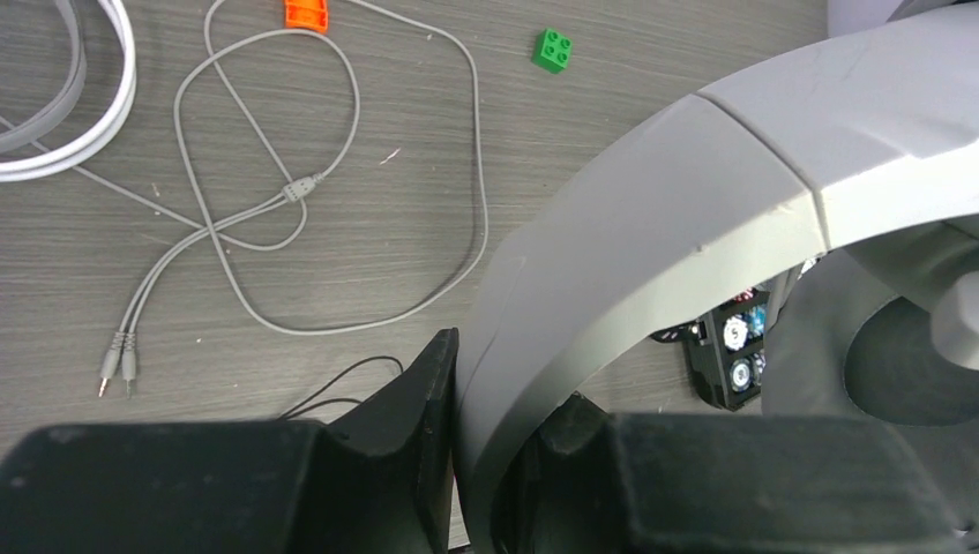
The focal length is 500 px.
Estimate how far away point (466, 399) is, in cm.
9.2
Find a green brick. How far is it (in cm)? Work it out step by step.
Pixel: (552, 51)
Edges: (543, 67), (562, 35)
Apparent span = √((562 - 543)² + (67 - 35)²) = 37 px
Actual span ≈ 3.8 cm
Distance from the camera = focal length · actual span / apparent span = 500 · 3.8 / 37 = 51.4 cm
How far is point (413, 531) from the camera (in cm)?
6.2
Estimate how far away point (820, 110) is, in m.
0.06
